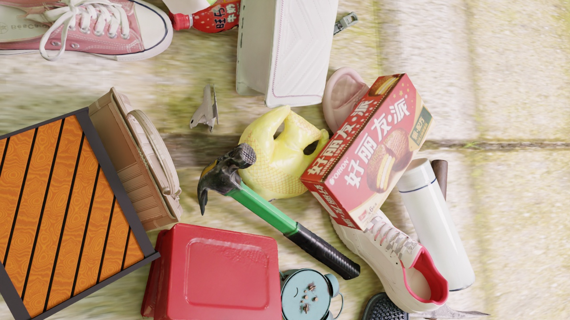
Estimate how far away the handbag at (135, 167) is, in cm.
47.1
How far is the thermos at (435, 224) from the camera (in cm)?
70.6
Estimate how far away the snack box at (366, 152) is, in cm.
63.9
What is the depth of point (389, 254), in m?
0.61
